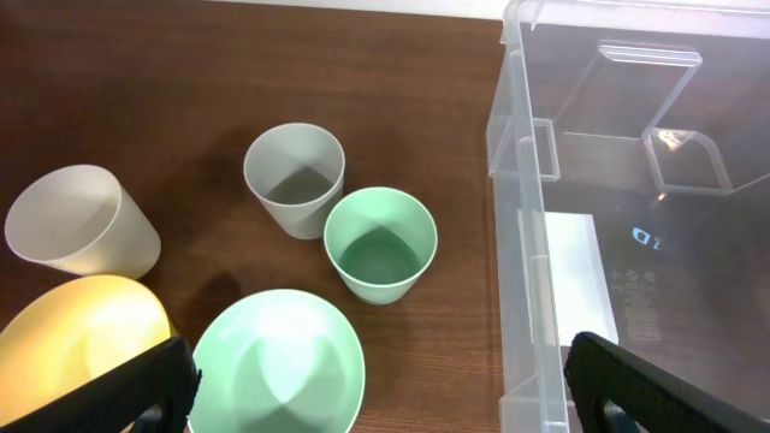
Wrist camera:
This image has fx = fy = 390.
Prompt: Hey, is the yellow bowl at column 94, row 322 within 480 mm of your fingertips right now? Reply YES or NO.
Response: YES

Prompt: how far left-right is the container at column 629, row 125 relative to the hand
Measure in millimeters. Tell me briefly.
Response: Roughly 257 mm right.

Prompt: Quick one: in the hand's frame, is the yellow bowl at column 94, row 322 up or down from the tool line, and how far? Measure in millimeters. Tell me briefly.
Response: The gripper should go 142 mm down.

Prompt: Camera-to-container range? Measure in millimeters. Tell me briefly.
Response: It's about 407 mm away.

